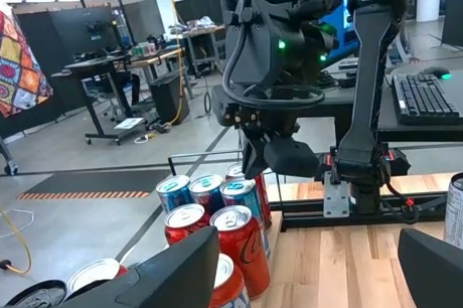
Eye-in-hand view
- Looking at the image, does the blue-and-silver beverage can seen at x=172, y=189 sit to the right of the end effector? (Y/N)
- N
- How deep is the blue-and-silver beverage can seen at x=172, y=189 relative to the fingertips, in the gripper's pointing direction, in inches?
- 14.2 in
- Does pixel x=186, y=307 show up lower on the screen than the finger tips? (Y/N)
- Y
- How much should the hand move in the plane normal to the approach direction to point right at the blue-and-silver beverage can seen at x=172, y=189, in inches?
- left 6.8 in, then down 4.7 in
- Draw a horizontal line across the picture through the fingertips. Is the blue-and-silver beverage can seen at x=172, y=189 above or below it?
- above
